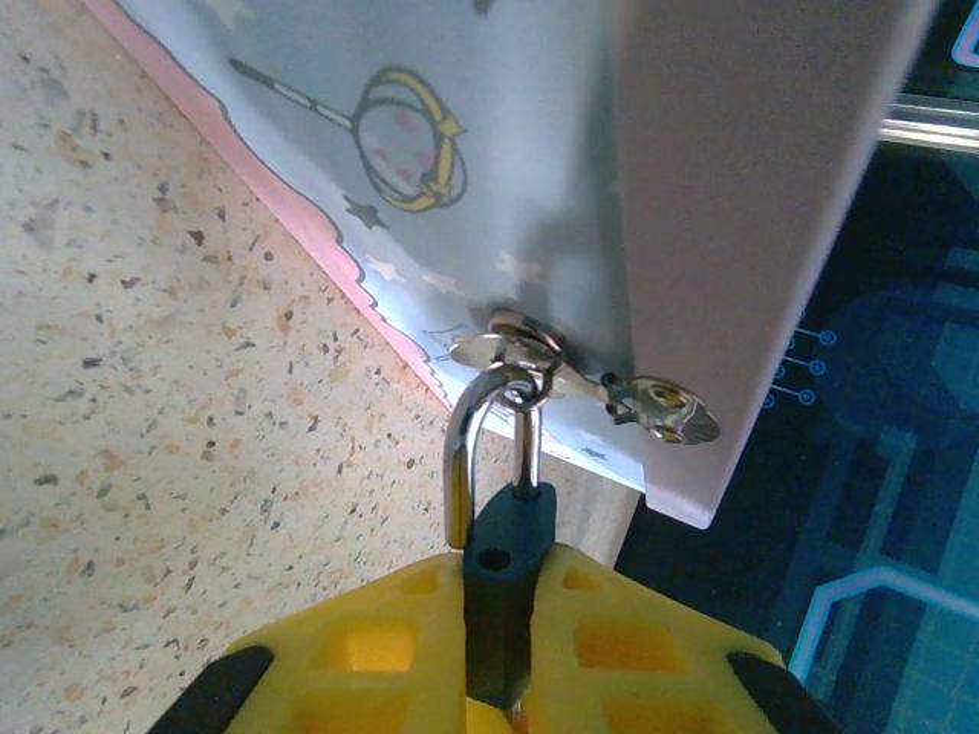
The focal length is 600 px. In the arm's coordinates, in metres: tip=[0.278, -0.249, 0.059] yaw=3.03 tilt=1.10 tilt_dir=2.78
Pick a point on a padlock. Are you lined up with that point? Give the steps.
Padlock: pixel (505, 535)
Spot straight below the gripper: (268, 472)
Offset right in the image ≈ 0.001 m
Offset up in the image ≈ 0.012 m (measured parallel to the ground, though from here the point appears below the landing spot)
Image right, in the arm's axes = (cos(yaw), sin(yaw)) = (cos(3.03), sin(3.03)) = (-0.994, 0.111)
Image up, in the arm's axes = (-sin(yaw), cos(yaw)) = (-0.111, -0.994)
Move = offset right × image right + offset up × image up = 0.001 × (-0.994, 0.111) + 0.012 × (-0.111, -0.994) = (-0.002, -0.012) m
Goal = tip + move = (0.278, -0.249) + (-0.002, -0.012) = (0.276, -0.261) m
Distance to move = √((-0.002)² + (-0.012)²) = 0.012 m
Lined up (within 0.02 m)? 0.012 < 0.02, so yes
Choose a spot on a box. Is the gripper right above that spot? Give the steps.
Box: pixel (459, 138)
Spot straight below the gripper: (268, 472)
Offset right in the image ≈ 0.000 m
Offset up in the image ≈ 0.068 m
Image right, in the arm's axes = (cos(yaw), sin(yaw)) = (cos(3.03), sin(3.03)) = (-0.994, 0.111)
Image up, in the arm's axes = (-sin(yaw), cos(yaw)) = (-0.111, -0.994)
Move = offset right × image right + offset up × image up = 0.000 × (-0.994, 0.111) + 0.068 × (-0.111, -0.994) = (-0.008, -0.068) m
Goal = tip + move = (0.278, -0.249) + (-0.008, -0.068) = (0.270, -0.317) m
Distance to move = √((-0.008)² + (-0.068)²) = 0.068 m
Lined up (within 0.02 m)? 0.068 ≥ 0.02, so no
